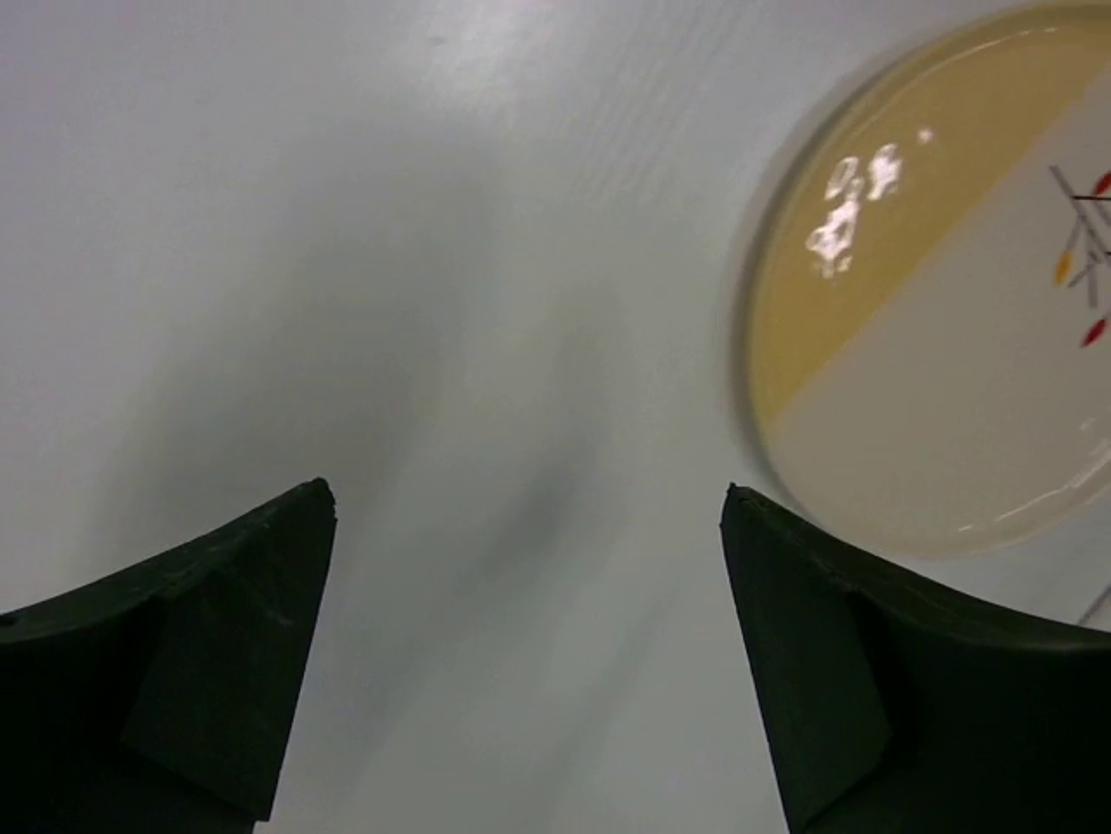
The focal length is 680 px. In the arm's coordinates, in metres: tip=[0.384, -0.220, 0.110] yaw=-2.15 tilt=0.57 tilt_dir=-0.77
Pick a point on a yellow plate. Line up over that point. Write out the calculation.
Yellow plate: pixel (938, 296)
Going straight down, the gripper lands at: (508, 389)
Gap right in the picture ≈ 0.161 m
Gap up in the picture ≈ 0.029 m
Picture right, in the arm's axes = (cos(yaw), sin(yaw)) = (cos(-2.15), sin(-2.15)) = (-0.547, -0.837)
Picture up, in the arm's axes = (-sin(yaw), cos(yaw)) = (0.837, -0.547)
Move = gap right * picture right + gap up * picture up = 0.161 * (-0.547, -0.837) + 0.029 * (0.837, -0.547) = (-0.064, -0.151) m
Target = tip + move = (0.384, -0.220) + (-0.064, -0.151) = (0.320, -0.371) m
Length of the move = sqrt((-0.064)^2 + (-0.151)^2) = 0.164 m
Lined up before moving (within 0.02 m)? 0.164 >= 0.02, so no
